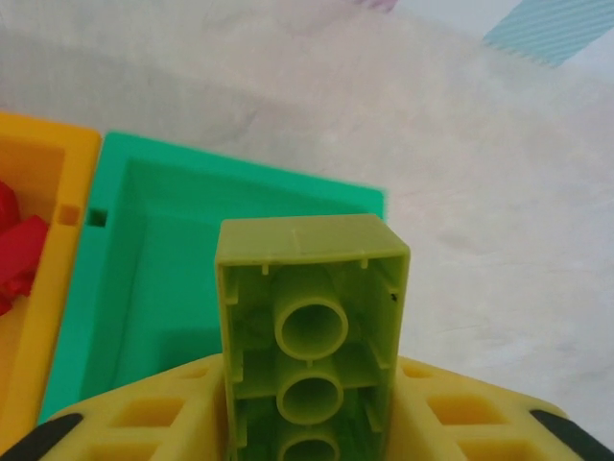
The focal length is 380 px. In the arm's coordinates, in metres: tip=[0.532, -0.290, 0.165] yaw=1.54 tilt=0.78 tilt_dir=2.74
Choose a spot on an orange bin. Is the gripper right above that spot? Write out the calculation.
Orange bin: at (43, 316)
Where the gripper would land: (304, 374)
Offset right in the picture ≈ -0.073 m
Offset up in the picture ≈ 0.017 m
Picture right, in the arm's axes = (cos(yaw), sin(yaw)) = (cos(1.54), sin(1.54)) = (0.031, 1.000)
Picture up, in the arm's axes = (-sin(yaw), cos(yaw)) = (-1.000, 0.031)
Move = offset right × picture right + offset up × picture up = -0.073 × (0.031, 1.000) + 0.017 × (-1.000, 0.031) = (-0.019, -0.072) m
Goal = tip + move = (0.532, -0.290) + (-0.019, -0.072) = (0.513, -0.362) m
Distance to move = √((-0.019)² + (-0.072)²) = 0.074 m
Lined up (within 0.02 m)? 0.074 ≥ 0.02, so no
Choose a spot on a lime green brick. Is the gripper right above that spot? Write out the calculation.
Lime green brick: at (308, 287)
Where the gripper would land: (304, 374)
Offset right in the picture ≈ -0.009 m
Offset up in the picture ≈ 0.019 m
Picture right, in the arm's axes = (cos(yaw), sin(yaw)) = (cos(1.54), sin(1.54)) = (0.031, 1.000)
Picture up, in the arm's axes = (-sin(yaw), cos(yaw)) = (-1.000, 0.031)
Move = offset right × picture right + offset up × picture up = -0.009 × (0.031, 1.000) + 0.019 × (-1.000, 0.031) = (-0.019, -0.008) m
Goal = tip + move = (0.532, -0.290) + (-0.019, -0.008) = (0.513, -0.298) m
Distance to move = √((-0.019)² + (-0.008)²) = 0.021 m
Lined up (within 0.02 m)? 0.021 ≥ 0.02, so no
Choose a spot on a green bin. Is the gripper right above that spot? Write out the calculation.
Green bin: at (134, 287)
Where the gripper would land: (304, 374)
Offset right in the picture ≈ -0.051 m
Offset up in the picture ≈ 0.034 m
Picture right, in the arm's axes = (cos(yaw), sin(yaw)) = (cos(1.54), sin(1.54)) = (0.031, 1.000)
Picture up, in the arm's axes = (-sin(yaw), cos(yaw)) = (-1.000, 0.031)
Move = offset right × picture right + offset up × picture up = -0.051 × (0.031, 1.000) + 0.034 × (-1.000, 0.031) = (-0.036, -0.050) m
Goal = tip + move = (0.532, -0.290) + (-0.036, -0.050) = (0.496, -0.340) m
Distance to move = √((-0.036)² + (-0.050)²) = 0.062 m
Lined up (within 0.02 m)? 0.062 ≥ 0.02, so no
